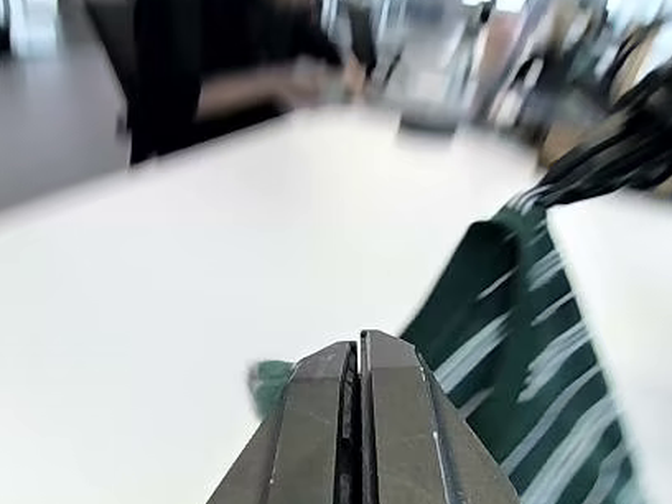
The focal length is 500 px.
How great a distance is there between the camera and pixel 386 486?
5.6 centimetres

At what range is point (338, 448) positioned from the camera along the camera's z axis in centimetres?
6.2

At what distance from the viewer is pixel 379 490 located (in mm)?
55

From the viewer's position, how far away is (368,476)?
5.8cm

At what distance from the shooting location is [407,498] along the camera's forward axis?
54 millimetres

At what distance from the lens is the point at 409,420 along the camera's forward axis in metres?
0.065

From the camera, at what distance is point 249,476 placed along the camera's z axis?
0.192 feet

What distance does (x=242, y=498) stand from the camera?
0.183ft

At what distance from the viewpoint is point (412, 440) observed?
62 mm
